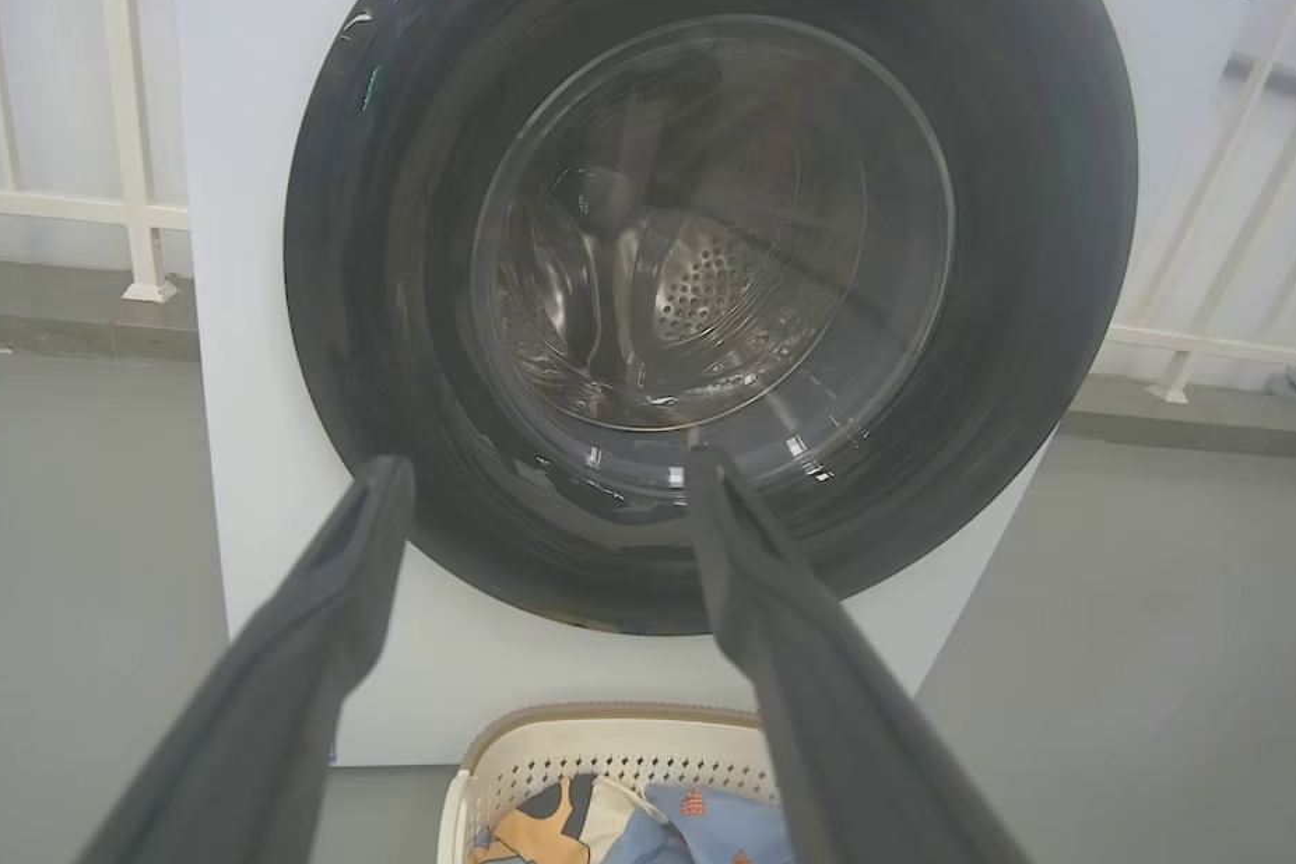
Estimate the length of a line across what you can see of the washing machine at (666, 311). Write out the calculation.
Actual span ≈ 50.6 cm
Edges: (199, 311), (1110, 311)
Apparent span = 1110 − 199 = 911 px
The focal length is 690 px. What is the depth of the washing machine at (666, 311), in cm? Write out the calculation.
Depth = focal length × actual span / apparent span = 690 × 50.6 / 911 = 38.3 cm
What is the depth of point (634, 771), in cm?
51.3
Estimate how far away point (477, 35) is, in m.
0.309
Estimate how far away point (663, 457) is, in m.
0.479
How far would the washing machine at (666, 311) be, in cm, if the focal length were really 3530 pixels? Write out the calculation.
Depth = focal length × actual span / apparent span = 3530 × 50.6 / 911 = 196.1 cm
